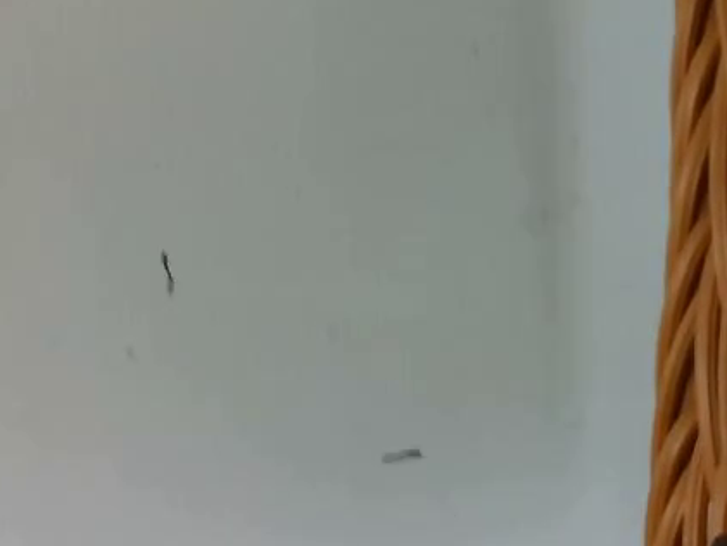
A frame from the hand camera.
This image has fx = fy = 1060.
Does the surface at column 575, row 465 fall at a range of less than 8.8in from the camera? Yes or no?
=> No
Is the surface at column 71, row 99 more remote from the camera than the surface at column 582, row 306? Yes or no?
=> No
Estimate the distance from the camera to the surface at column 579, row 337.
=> ~14.7in
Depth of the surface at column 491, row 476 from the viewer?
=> ~14.5in
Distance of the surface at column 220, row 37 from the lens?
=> ~13.0in
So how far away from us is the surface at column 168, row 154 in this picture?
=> ~12.9in
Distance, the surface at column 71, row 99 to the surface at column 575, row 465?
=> ~8.3in
